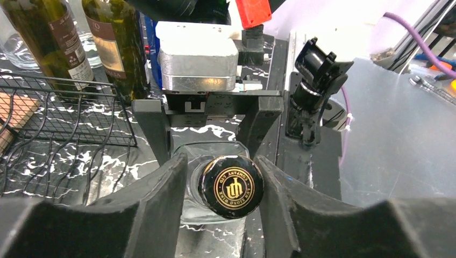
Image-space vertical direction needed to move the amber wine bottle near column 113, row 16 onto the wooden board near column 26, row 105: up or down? down
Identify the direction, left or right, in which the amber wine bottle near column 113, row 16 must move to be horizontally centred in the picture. right
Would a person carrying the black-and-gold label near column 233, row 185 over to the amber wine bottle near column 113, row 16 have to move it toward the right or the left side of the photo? left
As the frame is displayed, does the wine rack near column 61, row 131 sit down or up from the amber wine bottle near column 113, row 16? down
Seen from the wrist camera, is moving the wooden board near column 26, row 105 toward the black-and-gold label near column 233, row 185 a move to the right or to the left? right
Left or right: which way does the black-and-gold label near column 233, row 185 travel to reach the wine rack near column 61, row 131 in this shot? left
